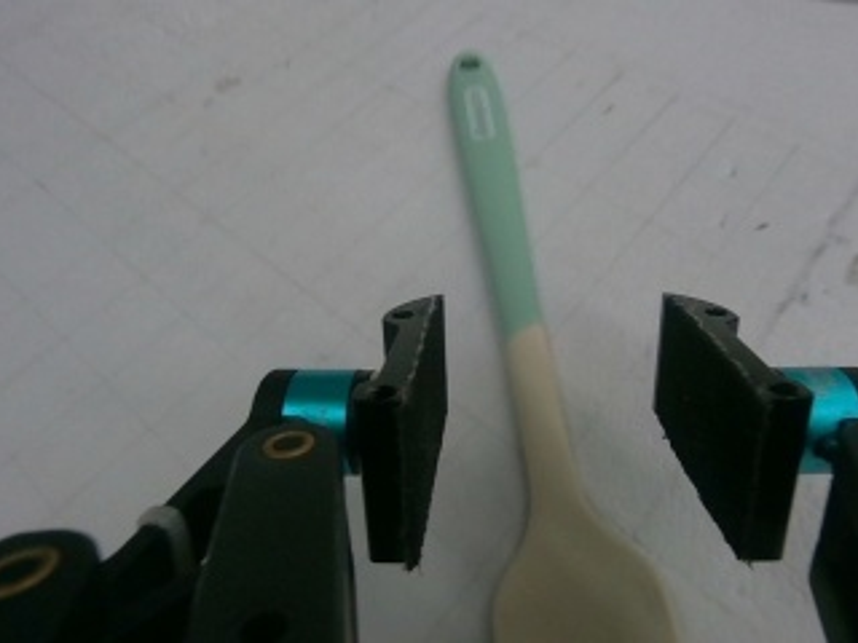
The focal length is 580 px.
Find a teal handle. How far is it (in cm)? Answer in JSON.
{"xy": [483, 137], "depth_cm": 17.3}
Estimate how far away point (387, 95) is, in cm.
18.7
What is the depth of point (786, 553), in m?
0.111
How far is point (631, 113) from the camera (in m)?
0.176
